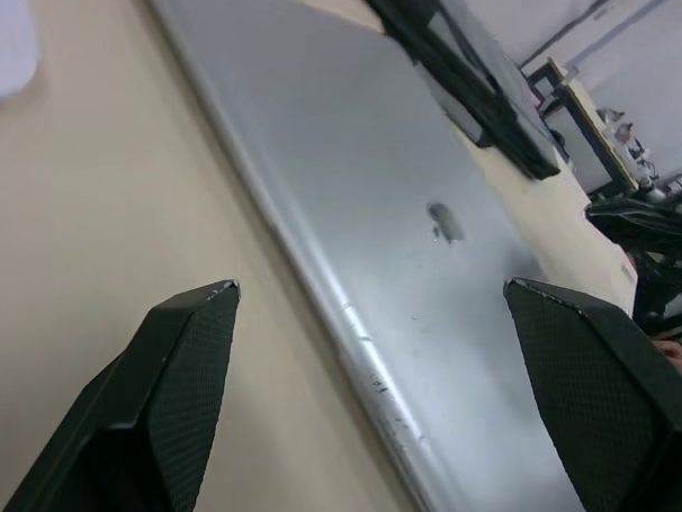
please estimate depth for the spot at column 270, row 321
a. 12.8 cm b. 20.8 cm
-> a
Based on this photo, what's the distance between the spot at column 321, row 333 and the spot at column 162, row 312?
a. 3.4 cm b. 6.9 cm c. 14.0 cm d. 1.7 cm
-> b
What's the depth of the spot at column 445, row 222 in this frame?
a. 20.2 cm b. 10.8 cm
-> a
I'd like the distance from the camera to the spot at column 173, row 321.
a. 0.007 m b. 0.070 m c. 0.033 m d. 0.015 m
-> b
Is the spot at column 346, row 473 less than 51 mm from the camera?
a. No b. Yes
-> a
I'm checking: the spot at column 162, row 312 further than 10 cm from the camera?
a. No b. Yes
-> a
